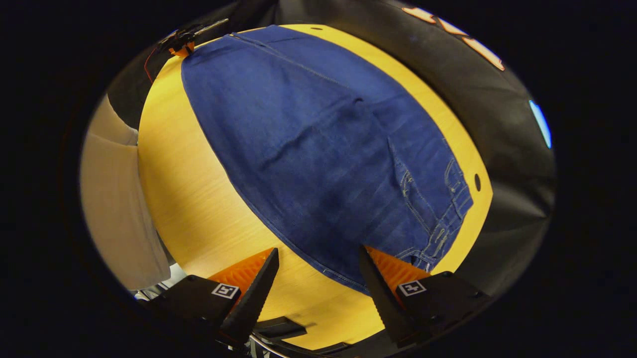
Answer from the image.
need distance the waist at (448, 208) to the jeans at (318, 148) The direct distance between the waist at (448, 208) and the jeans at (318, 148) works out to 25.0 cm.
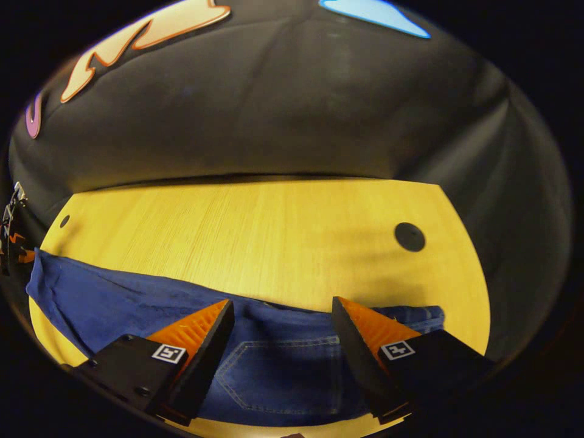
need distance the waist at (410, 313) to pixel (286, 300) The direct distance between the waist at (410, 313) and pixel (286, 300) works out to 14.6 cm.
